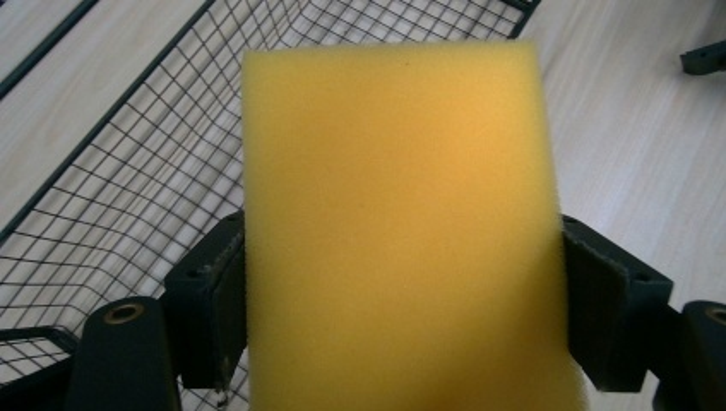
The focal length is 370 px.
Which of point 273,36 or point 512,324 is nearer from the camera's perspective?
point 512,324

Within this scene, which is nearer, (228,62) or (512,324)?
(512,324)

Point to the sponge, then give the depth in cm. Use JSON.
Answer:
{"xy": [398, 223], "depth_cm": 7.8}

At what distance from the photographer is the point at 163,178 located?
0.820ft

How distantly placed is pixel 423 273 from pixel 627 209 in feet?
0.751

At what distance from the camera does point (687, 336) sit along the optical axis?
60 mm

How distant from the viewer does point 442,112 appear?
8.0 cm

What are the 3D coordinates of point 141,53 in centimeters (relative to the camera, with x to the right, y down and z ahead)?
(-16.5, -11.3, 27.3)

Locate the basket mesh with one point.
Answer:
(136,187)

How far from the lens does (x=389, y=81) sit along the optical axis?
81mm

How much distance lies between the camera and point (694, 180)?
0.800 ft

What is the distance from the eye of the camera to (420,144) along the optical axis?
0.080 metres

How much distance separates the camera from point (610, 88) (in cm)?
26.2

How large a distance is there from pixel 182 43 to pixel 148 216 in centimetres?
13.2

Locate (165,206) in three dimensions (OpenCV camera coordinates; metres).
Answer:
(-0.131, 0.000, 0.246)

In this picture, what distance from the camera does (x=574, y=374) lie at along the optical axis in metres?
0.079

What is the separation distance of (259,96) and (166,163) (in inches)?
8.07

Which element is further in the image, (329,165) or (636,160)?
(636,160)

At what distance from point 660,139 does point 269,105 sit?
283 millimetres
